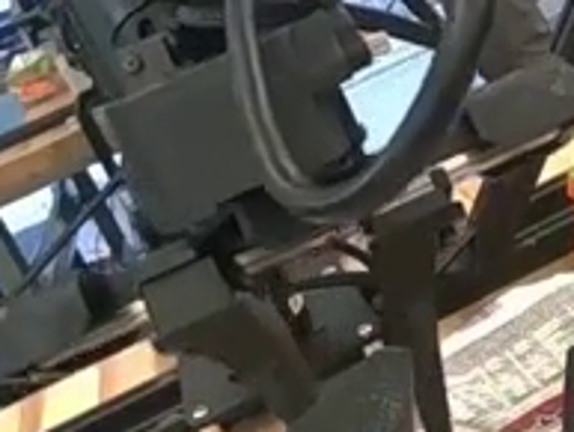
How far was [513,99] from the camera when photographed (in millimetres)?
259

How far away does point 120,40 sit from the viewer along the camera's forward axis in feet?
0.92

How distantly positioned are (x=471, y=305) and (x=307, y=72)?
1.289ft

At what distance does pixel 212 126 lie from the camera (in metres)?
0.23

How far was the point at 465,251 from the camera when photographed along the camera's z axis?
58.5cm

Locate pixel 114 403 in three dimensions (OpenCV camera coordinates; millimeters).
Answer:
(-110, 123, 648)

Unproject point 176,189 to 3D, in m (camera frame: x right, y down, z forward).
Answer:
(-0.025, -0.006, 0.229)

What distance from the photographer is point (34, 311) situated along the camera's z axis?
271 millimetres

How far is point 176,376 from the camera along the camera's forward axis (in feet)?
2.10

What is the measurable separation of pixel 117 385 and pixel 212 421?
0.14 meters

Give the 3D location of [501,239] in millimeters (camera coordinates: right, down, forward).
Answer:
(133, 15, 585)

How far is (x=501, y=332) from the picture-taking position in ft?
1.45

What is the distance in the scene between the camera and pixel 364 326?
560 millimetres

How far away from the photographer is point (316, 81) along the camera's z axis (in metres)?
0.22
